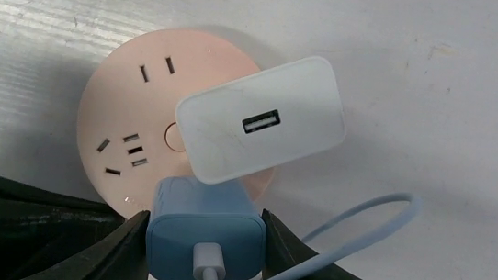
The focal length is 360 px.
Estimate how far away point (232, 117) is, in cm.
12.2
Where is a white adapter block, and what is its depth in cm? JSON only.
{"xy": [279, 128], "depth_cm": 12.1}
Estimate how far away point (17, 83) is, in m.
0.197
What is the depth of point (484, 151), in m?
0.208
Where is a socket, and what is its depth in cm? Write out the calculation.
Position in the image: (129, 137)
Edges: (98, 192), (202, 31)
Apparent size = sqrt((202 - 98)^2 + (192 - 31)^2) = 192 px
Real size ≈ 9.4 cm
Depth = focal length * real size / apparent size = 360 * 9.4 / 192 = 17.6 cm
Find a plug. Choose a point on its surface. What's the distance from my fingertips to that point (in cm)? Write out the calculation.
Where the fingertips would meet: at (205, 222), depth ≈ 14.9 cm
Plug: at (196, 215), depth ≈ 12.3 cm
Ahead = object depth - fingertip depth = 12.3 - 14.9 = -2.6 cm
Right of the fingertips ≈ -0.2 cm
Down from the fingertips ≈ -0.6 cm
Distance = sqrt(ahead^2 + right^2 + down^2) = sqrt((-2.6)^2 + (-0.2)^2 + (-0.6)^2) = 2.7 cm
